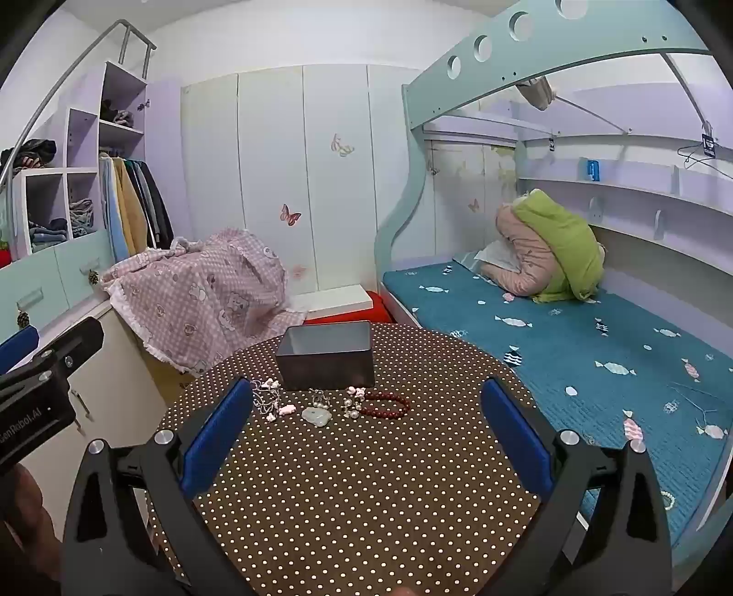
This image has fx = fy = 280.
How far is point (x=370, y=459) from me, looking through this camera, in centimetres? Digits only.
28.7

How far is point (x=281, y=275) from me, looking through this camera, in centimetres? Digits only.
139.5

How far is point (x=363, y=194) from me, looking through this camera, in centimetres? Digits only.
162.2

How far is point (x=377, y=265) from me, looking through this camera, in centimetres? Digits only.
177.8

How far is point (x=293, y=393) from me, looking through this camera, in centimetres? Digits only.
40.9

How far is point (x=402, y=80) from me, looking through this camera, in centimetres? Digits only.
139.3

